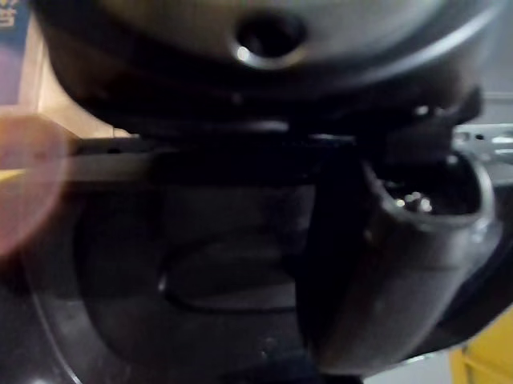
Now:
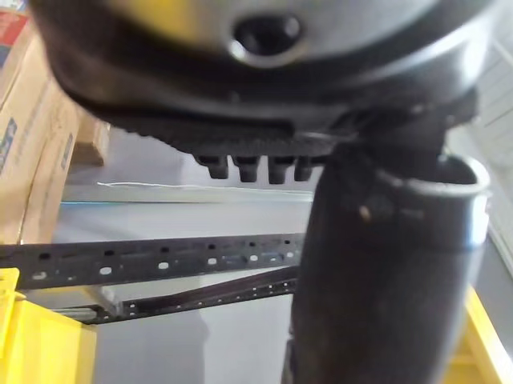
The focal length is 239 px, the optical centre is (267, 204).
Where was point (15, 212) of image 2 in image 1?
hidden
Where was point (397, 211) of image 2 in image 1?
moved
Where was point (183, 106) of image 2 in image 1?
on the gripper
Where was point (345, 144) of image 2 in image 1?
on the gripper
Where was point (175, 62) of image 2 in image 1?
on the gripper
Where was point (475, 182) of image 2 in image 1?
on the gripper
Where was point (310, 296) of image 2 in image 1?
on the gripper
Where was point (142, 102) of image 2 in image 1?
on the gripper
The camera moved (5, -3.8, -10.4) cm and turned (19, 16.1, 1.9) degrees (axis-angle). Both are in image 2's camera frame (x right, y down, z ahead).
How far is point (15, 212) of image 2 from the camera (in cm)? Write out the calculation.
Same point in image 1: hidden, so can't triangulate
Depth ≈ 42.4 cm
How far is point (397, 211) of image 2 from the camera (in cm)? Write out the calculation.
Same point in image 1: it moved, so can't triangulate
Depth ≈ 4.6 cm
